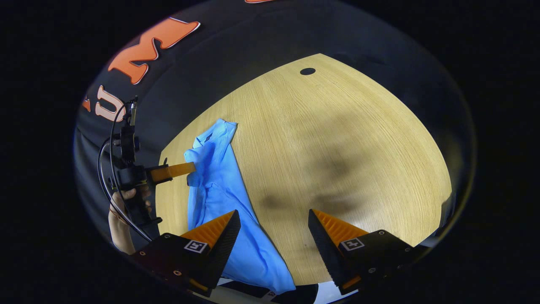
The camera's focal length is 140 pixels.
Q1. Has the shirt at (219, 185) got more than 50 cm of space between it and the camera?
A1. no

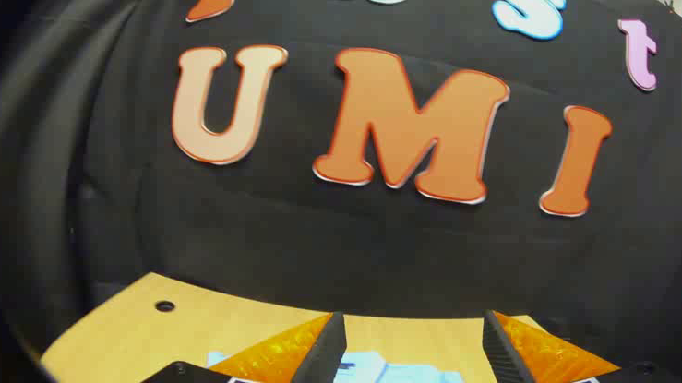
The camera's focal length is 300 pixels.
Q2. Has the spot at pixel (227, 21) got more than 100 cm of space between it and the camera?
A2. no

